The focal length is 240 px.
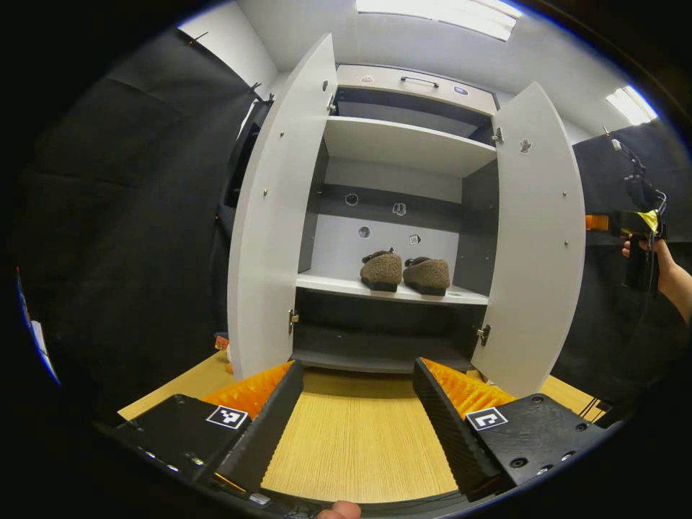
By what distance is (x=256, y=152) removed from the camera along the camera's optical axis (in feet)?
0.739

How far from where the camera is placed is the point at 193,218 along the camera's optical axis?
77.8 cm

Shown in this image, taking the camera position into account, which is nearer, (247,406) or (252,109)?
(247,406)

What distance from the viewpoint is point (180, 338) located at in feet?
2.359

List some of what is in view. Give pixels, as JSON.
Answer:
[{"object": "shoe cabinet", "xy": [405, 148]}]

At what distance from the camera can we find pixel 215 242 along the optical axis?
2.917 feet

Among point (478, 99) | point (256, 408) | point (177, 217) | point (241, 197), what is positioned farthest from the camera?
point (177, 217)

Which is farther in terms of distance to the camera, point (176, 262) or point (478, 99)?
point (176, 262)

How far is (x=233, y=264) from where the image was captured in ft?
0.758

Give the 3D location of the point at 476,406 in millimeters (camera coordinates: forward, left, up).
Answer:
(73, -58, -77)

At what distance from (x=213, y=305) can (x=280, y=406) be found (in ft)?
3.297

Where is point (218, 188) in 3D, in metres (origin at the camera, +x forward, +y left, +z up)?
(0.863, 0.571, 0.352)

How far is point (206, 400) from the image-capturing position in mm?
76

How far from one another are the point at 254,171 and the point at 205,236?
2.611ft

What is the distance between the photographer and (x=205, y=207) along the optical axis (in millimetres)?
822

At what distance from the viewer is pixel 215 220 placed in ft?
2.912

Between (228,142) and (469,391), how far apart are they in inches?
47.39

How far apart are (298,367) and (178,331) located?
0.903 meters
